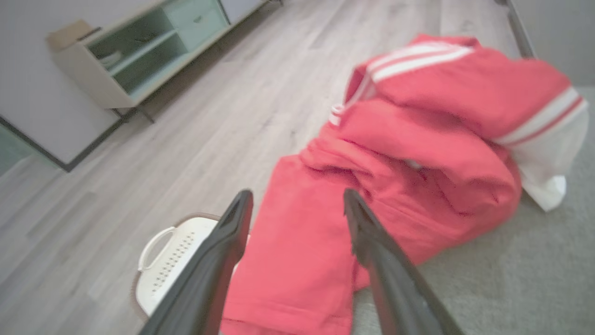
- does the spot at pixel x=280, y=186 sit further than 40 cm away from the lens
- no
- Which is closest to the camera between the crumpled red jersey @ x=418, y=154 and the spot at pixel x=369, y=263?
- the spot at pixel x=369, y=263
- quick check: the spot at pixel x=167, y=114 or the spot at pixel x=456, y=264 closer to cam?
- the spot at pixel x=456, y=264
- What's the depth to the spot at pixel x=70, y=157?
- about 130.8 cm
